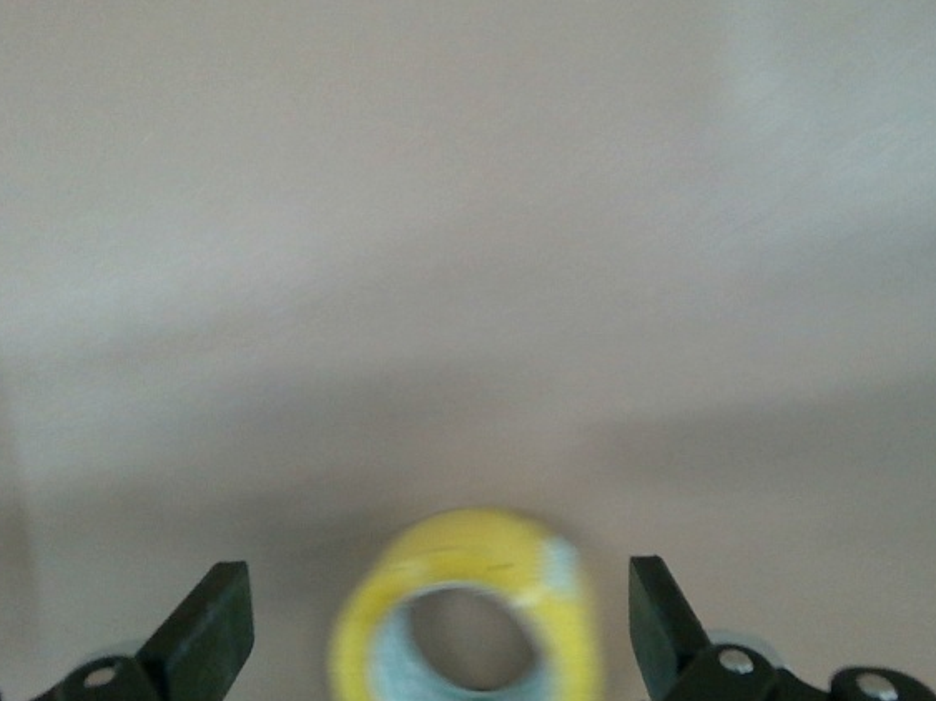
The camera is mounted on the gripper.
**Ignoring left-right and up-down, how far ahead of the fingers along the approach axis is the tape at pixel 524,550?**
101 millimetres forward.

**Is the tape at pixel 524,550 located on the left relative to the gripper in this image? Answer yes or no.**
No.

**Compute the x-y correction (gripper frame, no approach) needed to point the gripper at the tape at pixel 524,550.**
28 millimetres right, 43 millimetres down.

